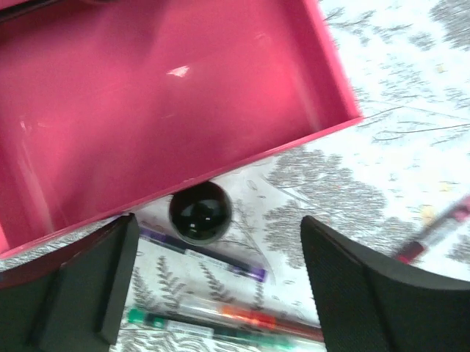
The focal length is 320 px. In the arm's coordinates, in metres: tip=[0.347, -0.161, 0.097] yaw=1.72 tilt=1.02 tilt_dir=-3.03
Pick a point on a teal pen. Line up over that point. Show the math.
Teal pen: pixel (175, 324)
Spot straight below the gripper: (217, 218)
Offset right in the image ≈ -0.025 m
Offset up in the image ≈ -0.072 m
Image right, in the arm's axes = (cos(yaw), sin(yaw)) = (cos(1.72), sin(1.72)) = (-0.149, 0.989)
Image up, in the arm's axes = (-sin(yaw), cos(yaw)) = (-0.989, -0.149)
Move = offset right * image right + offset up * image up = -0.025 * (-0.149, 0.989) + (-0.072) * (-0.989, -0.149) = (0.075, -0.014) m
Goal = tip + move = (0.347, -0.161) + (0.075, -0.014) = (0.422, -0.175) m
Length of the move = sqrt(0.075^2 + (-0.014)^2) = 0.076 m
Already lined up (within 0.02 m)? 0.076 >= 0.02, so no
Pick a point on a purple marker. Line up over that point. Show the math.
Purple marker: pixel (223, 262)
Spot straight below the gripper: (217, 218)
Offset right in the image ≈ 0.008 m
Offset up in the image ≈ -0.028 m
Image right, in the arm's axes = (cos(yaw), sin(yaw)) = (cos(1.72), sin(1.72)) = (-0.149, 0.989)
Image up, in the arm's axes = (-sin(yaw), cos(yaw)) = (-0.989, -0.149)
Move = offset right * image right + offset up * image up = 0.008 * (-0.149, 0.989) + (-0.028) * (-0.989, -0.149) = (0.027, 0.012) m
Goal = tip + move = (0.347, -0.161) + (0.027, 0.012) = (0.374, -0.149) m
Length of the move = sqrt(0.027^2 + 0.012^2) = 0.030 m
Already lined up (within 0.02 m)? 0.030 >= 0.02, so no
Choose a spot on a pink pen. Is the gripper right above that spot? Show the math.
Pink pen: pixel (433, 234)
Spot straight below the gripper: (217, 218)
Offset right in the image ≈ 0.164 m
Offset up in the image ≈ -0.011 m
Image right, in the arm's axes = (cos(yaw), sin(yaw)) = (cos(1.72), sin(1.72)) = (-0.149, 0.989)
Image up, in the arm's axes = (-sin(yaw), cos(yaw)) = (-0.989, -0.149)
Move = offset right * image right + offset up * image up = 0.164 * (-0.149, 0.989) + (-0.011) * (-0.989, -0.149) = (-0.014, 0.164) m
Goal = tip + move = (0.347, -0.161) + (-0.014, 0.164) = (0.333, 0.003) m
Length of the move = sqrt((-0.014)^2 + 0.164^2) = 0.165 m
Lined up (within 0.02 m)? 0.165 >= 0.02, so no
